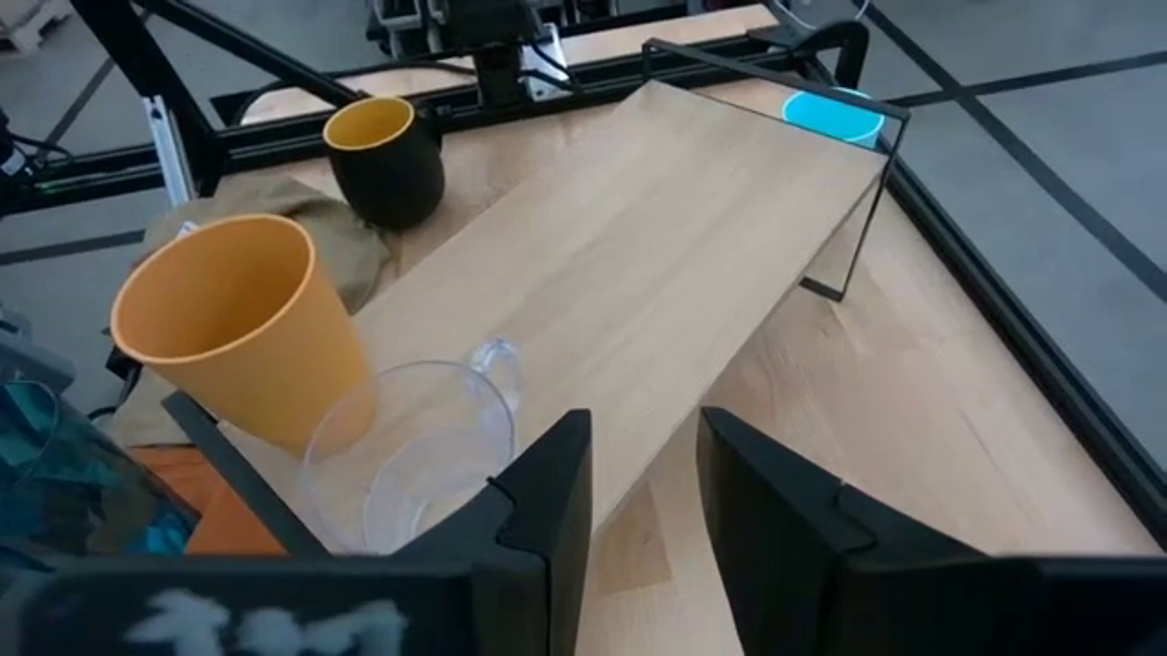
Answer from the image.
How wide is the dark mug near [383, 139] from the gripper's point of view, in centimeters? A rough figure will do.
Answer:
10 cm
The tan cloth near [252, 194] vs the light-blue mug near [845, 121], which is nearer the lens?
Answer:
the light-blue mug
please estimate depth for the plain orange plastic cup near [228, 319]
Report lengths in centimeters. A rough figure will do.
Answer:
27 cm
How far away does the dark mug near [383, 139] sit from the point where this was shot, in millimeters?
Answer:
536 mm
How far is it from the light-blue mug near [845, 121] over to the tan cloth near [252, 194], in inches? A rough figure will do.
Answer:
24 in
